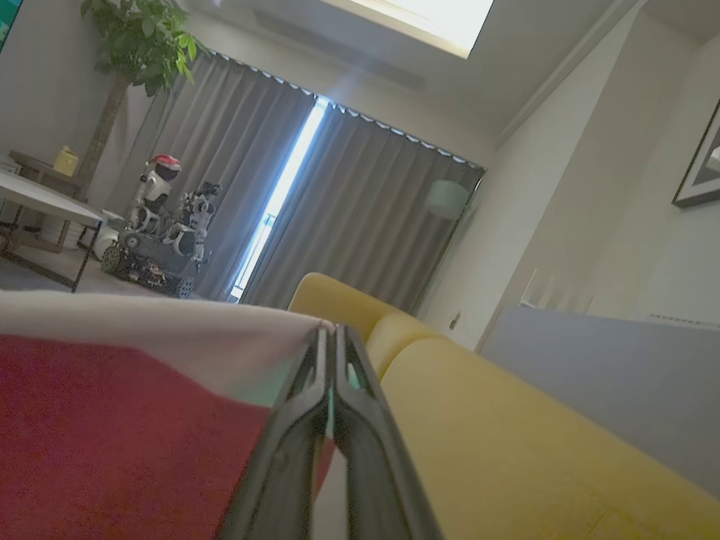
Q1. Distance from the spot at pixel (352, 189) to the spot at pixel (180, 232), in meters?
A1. 1.51

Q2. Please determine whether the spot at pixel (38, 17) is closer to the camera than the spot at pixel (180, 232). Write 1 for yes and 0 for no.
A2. 1

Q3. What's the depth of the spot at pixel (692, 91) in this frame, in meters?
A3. 1.59

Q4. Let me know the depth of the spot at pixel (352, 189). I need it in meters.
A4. 3.65

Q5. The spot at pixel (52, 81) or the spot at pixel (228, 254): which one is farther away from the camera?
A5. spot at pixel (228, 254)

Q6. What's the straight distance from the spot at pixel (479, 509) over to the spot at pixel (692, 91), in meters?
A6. 1.86

